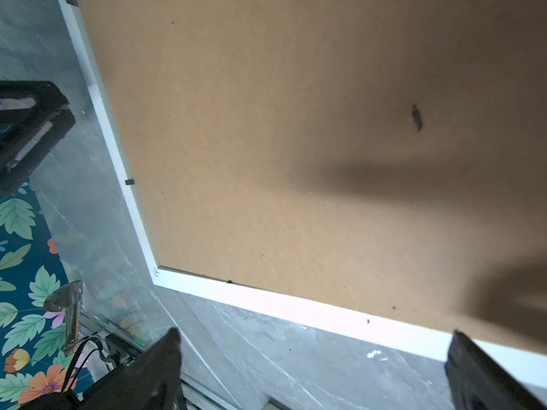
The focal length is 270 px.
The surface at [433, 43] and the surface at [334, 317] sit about 13.6cm from each other.
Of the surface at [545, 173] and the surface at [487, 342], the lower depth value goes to the surface at [545, 173].
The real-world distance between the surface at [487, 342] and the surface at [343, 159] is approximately 9.7cm.
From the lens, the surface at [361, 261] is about 13.3cm away.
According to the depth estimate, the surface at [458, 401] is 8.1cm from the camera.
